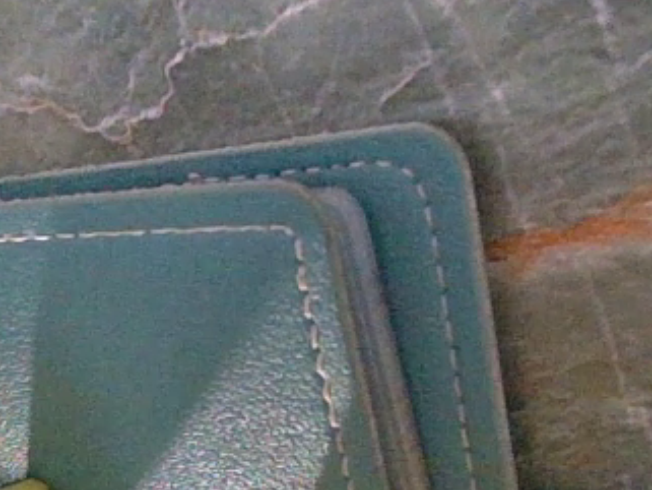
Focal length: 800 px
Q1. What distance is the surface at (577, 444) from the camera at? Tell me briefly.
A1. Somewhere near 82 mm.

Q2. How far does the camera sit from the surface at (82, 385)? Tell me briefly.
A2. It's about 88 mm away.

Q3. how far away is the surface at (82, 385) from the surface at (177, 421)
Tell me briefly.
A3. About 12 mm, straight-line.

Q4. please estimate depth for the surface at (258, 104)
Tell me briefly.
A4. Roughly 83 mm.

